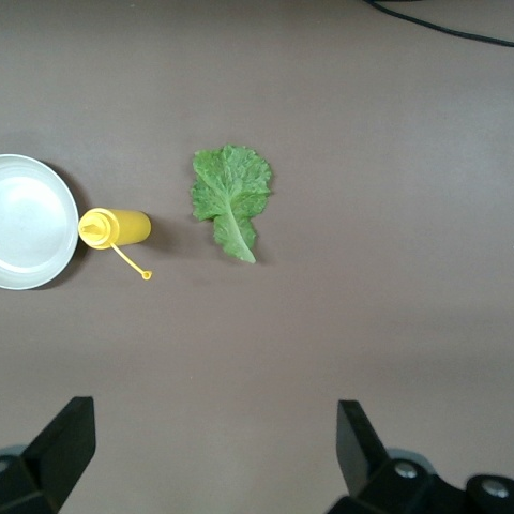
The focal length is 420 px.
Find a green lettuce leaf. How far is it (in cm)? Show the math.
Location: (230, 192)
Edge pixels: (217, 242), (238, 147)
Apparent size = sqrt((238 - 217)**2 + (242 - 147)**2) = 97 px
Physical size ~ 13.9 cm
Depth = focal length * physical size / apparent size = 420 * 13.9 / 97 = 60.2 cm
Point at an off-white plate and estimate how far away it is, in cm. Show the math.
Location: (12, 208)
Edge pixels: (13, 154), (13, 288)
Apparent size = 288 - 154 = 134 px
Physical size ~ 19.8 cm
Depth = focal length * physical size / apparent size = 420 * 19.8 / 134 = 62.1 cm
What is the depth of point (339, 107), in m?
0.586
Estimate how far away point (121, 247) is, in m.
0.624
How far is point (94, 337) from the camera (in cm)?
64.2
